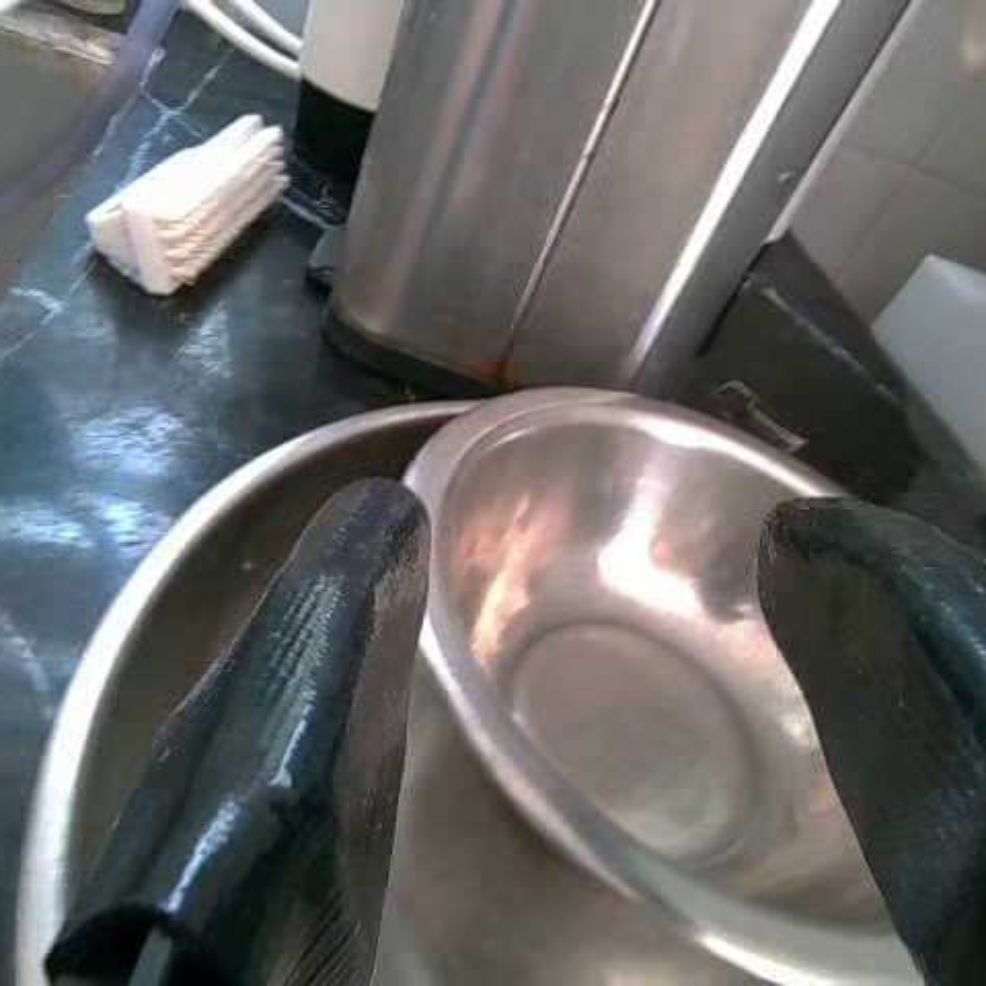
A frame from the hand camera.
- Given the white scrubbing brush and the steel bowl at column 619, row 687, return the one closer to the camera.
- The steel bowl.
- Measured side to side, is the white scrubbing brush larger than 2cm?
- Yep.
